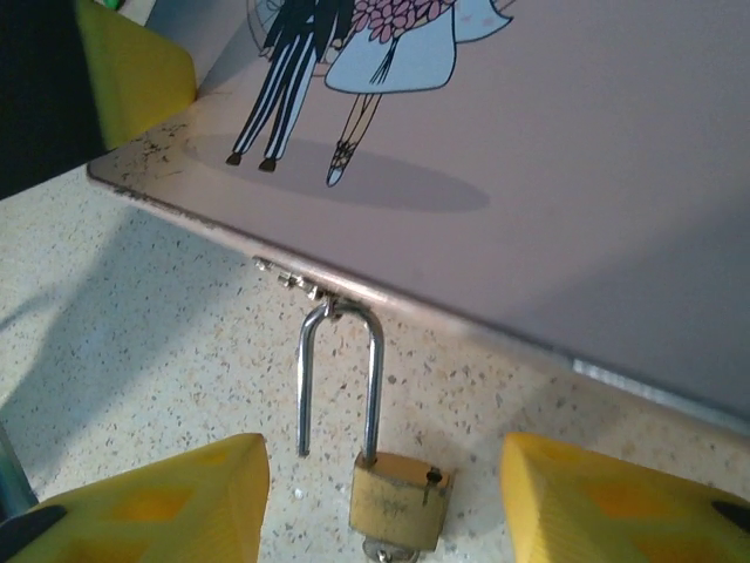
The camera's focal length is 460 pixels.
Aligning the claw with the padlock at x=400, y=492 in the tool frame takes 6 millimeters right and 46 millimeters down.
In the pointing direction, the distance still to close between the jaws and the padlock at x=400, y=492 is 29 millimeters.
